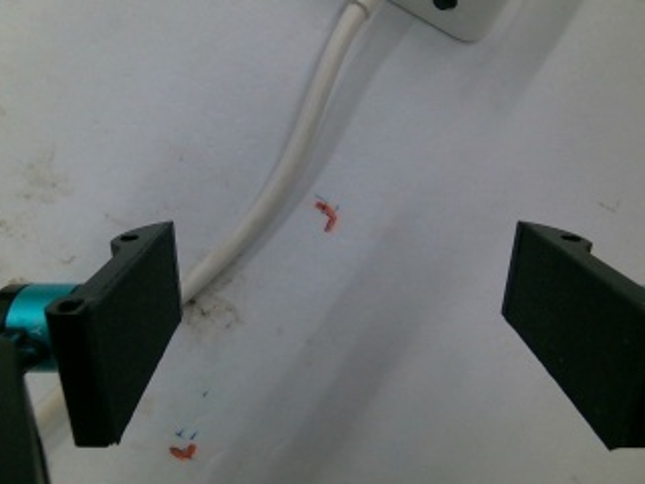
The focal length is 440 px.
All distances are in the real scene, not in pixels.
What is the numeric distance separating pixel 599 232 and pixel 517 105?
5.5 cm

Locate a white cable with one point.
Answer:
(297, 168)

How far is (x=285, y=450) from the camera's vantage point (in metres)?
0.151

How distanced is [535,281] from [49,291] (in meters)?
0.099

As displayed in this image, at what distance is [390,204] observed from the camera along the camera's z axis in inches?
6.29

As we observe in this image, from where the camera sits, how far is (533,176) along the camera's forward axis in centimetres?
16.3

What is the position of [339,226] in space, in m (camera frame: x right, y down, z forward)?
(0.006, -0.005, 0.159)

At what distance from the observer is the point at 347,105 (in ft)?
0.534

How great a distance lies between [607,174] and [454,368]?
0.091 metres

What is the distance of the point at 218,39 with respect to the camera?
164 millimetres

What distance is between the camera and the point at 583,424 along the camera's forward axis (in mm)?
155

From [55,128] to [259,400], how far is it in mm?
125

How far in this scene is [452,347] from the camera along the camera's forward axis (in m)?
0.156

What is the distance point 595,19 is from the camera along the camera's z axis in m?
0.169

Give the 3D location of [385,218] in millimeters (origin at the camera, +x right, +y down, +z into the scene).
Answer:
(23, -8, 159)
